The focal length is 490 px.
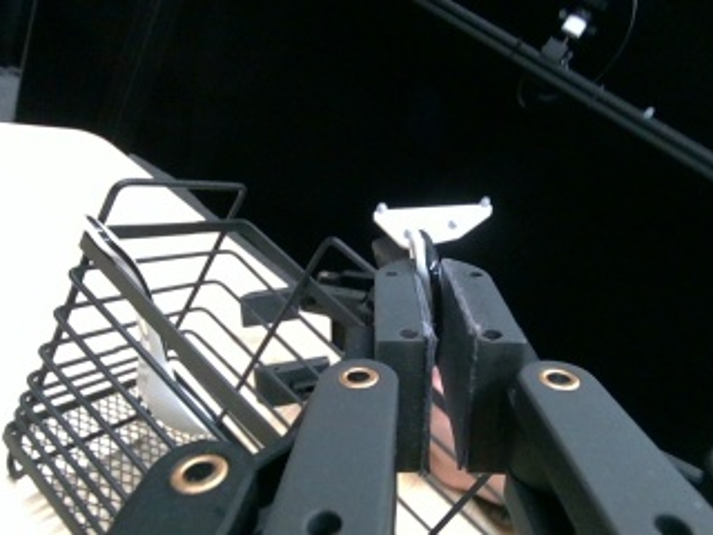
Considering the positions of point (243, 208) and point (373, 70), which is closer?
point (373, 70)

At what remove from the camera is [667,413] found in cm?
105.6

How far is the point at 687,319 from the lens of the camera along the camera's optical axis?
1000 millimetres

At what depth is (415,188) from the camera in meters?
1.206

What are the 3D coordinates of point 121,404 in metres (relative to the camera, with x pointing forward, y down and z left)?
(0.272, 0.075, 0.129)

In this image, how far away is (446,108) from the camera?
1.135 m

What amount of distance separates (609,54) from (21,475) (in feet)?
3.733

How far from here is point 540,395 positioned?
66 mm

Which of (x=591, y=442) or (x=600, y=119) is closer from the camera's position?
(x=591, y=442)

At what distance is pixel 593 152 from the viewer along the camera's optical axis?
1015 millimetres

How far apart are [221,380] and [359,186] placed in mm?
1156

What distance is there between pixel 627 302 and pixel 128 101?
4.717ft

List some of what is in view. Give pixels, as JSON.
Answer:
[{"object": "thin white spoon handle", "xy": [422, 248]}, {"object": "basket", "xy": [103, 324]}]

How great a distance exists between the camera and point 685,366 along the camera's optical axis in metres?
1.021

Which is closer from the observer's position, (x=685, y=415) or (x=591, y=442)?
(x=591, y=442)

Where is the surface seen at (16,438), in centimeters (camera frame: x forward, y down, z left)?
(19.6, 6.7, 13.3)

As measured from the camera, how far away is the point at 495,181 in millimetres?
1119

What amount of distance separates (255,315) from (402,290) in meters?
0.250
